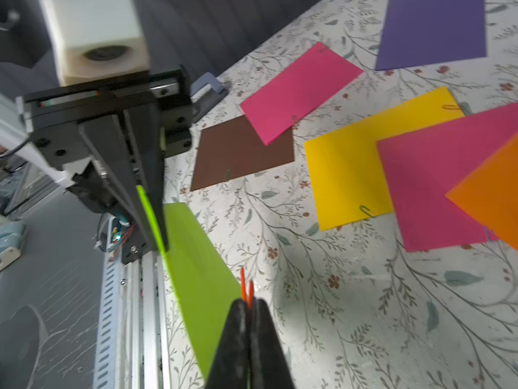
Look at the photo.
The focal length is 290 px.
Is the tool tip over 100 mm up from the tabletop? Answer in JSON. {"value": true}
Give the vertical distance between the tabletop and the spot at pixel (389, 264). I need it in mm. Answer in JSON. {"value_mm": 0}
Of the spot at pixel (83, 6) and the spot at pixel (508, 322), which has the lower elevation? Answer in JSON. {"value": "spot at pixel (508, 322)"}
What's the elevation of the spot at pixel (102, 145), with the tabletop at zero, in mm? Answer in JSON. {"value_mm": 275}
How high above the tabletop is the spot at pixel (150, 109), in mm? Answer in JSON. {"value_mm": 267}
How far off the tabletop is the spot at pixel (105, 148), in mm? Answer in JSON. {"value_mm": 273}
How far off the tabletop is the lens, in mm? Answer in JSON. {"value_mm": 342}
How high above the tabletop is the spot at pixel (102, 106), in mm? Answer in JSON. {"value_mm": 285}
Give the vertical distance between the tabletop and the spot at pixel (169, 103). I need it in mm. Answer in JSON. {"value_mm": 253}
